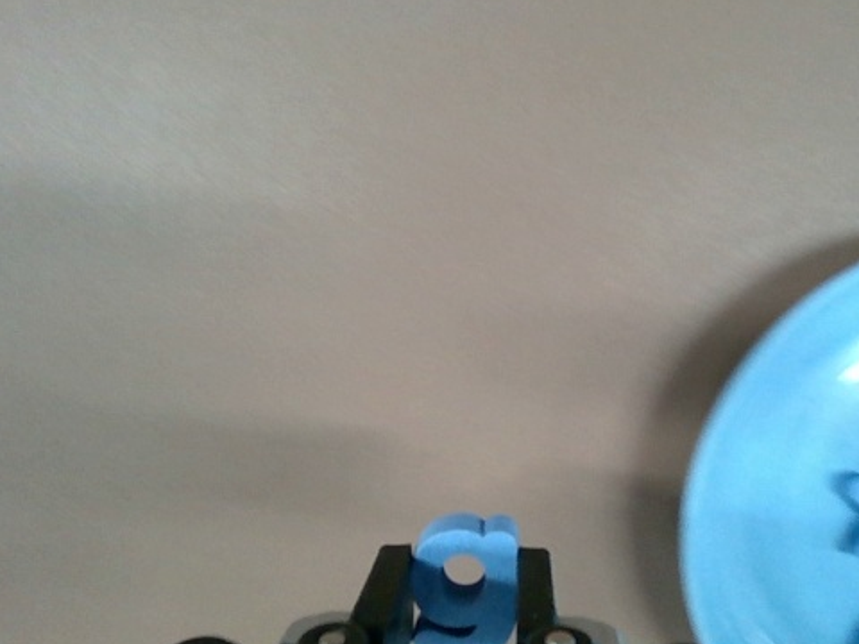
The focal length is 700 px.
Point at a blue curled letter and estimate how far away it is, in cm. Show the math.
Position in the image: (467, 623)
Opposite edges: (411, 586), (515, 590)
Size in the image = sqrt((515 - 411)^2 + (590 - 586)^2) = 104 px
Physical size ≈ 2.2 cm
Depth = focal length * physical size / size in the image = 700 * 2.2 / 104 = 14.8 cm
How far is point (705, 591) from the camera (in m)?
0.23
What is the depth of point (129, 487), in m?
0.24
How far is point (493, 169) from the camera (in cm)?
22.9
